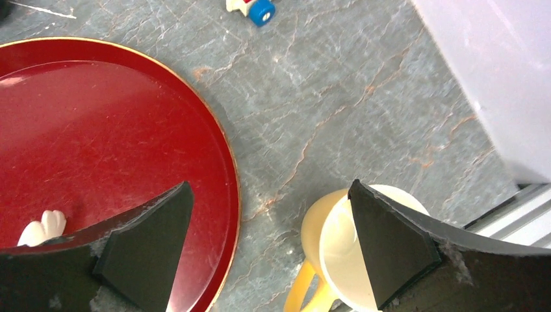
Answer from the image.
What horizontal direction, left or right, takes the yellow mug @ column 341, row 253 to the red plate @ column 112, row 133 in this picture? left
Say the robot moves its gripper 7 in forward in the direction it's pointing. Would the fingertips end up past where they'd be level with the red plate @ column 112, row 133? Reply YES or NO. YES
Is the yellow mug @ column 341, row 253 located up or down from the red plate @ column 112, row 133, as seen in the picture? down
